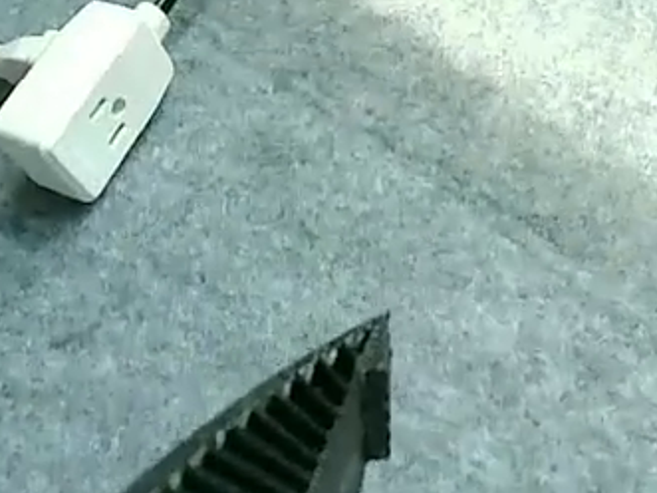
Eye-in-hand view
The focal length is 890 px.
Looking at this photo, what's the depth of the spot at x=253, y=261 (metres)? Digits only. 0.242
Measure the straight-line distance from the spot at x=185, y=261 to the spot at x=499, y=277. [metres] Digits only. 0.083
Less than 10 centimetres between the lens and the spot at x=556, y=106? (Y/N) N.
